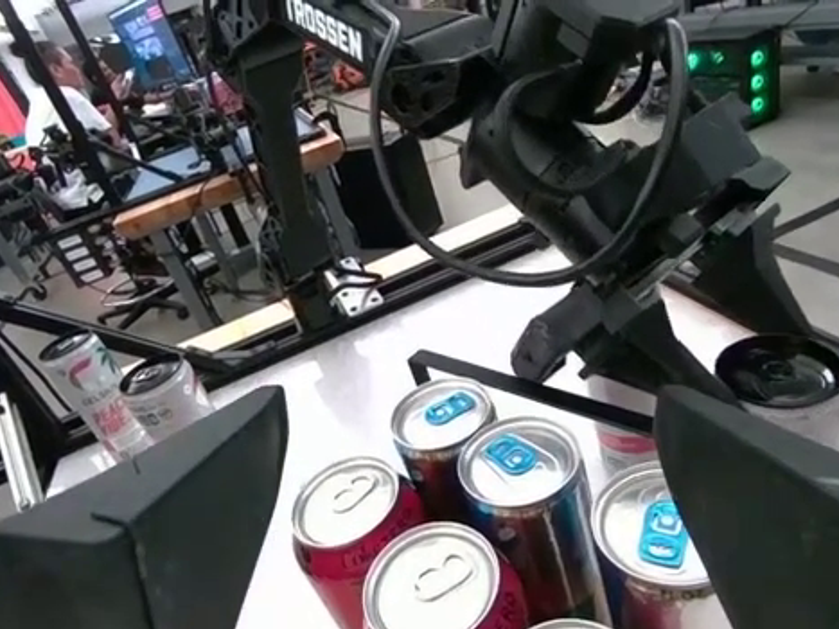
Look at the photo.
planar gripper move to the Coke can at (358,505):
left: 1.5 inches, then down: 4.6 inches
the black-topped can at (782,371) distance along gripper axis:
6.2 inches
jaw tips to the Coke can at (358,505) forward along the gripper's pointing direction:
5.0 inches
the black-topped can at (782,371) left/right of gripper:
right
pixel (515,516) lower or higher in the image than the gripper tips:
lower
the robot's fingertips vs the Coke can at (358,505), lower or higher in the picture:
higher
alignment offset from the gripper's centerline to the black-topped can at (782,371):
right: 6.4 inches, then down: 2.5 inches
